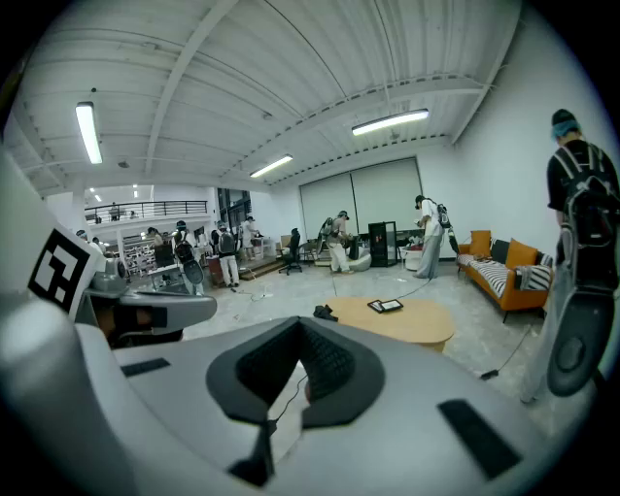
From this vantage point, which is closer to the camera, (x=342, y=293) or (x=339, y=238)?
(x=342, y=293)

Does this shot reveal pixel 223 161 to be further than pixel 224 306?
Yes

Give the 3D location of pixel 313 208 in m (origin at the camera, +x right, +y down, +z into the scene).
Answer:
(0.107, -1.236, 4.457)

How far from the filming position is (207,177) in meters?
2.934

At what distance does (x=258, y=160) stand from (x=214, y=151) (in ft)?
3.240

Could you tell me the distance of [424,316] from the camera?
29.08 inches

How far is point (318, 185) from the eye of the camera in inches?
167.11

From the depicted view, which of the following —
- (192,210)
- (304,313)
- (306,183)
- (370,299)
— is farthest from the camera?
(192,210)

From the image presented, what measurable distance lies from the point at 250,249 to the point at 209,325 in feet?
11.182

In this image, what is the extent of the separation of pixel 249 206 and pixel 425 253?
5853mm

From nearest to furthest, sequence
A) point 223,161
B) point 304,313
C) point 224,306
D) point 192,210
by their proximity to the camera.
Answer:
point 304,313 < point 224,306 < point 223,161 < point 192,210

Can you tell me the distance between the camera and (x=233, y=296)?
2490 millimetres

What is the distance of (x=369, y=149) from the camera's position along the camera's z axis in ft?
10.284

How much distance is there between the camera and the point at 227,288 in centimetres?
288.6

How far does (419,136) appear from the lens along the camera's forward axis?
7.861ft

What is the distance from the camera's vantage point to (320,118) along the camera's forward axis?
1780mm

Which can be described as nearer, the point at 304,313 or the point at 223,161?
the point at 304,313

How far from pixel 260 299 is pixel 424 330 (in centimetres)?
227.0

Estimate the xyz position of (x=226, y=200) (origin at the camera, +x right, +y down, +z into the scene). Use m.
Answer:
(-3.748, -2.176, 5.927)

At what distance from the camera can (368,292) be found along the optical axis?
2.125m

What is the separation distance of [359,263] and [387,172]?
2.425 m

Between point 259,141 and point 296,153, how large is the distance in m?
0.957

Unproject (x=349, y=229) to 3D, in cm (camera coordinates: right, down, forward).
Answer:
(110.0, -51.6, 402.2)
